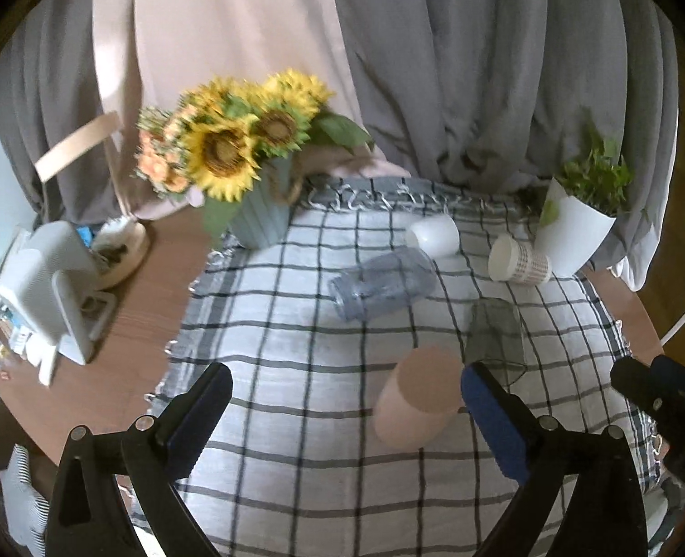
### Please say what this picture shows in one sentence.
A robot gripper reaches over a round wooden table with a cloth on it, where several cups and a bluish see-through container sit near flowers and a potted plant, with curtains behind.

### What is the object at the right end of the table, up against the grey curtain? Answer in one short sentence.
It is a green leafy plant in a white pot.

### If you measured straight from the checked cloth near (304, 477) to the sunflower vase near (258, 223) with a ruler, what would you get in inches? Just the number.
13.6

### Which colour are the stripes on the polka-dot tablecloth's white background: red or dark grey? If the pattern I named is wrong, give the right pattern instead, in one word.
Checked

